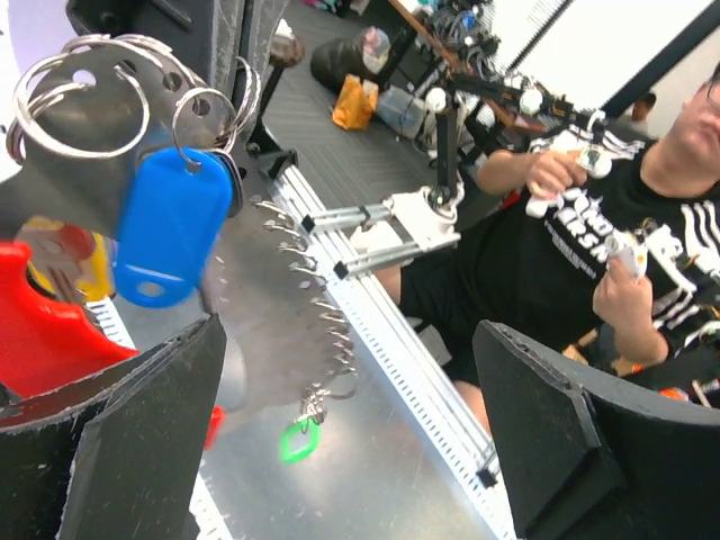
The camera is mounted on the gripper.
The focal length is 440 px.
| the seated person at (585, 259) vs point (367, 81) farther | point (367, 81) |
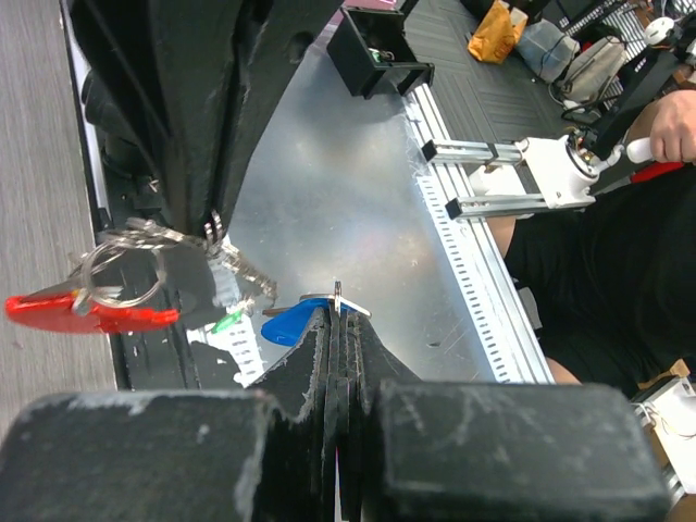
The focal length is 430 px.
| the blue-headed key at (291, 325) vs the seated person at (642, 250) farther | the seated person |
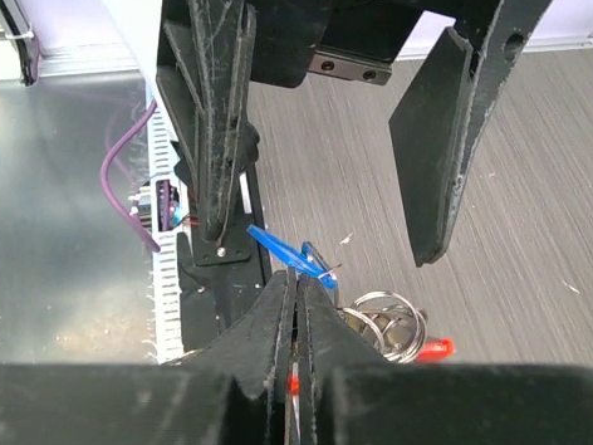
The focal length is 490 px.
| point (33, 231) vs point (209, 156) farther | point (33, 231) |
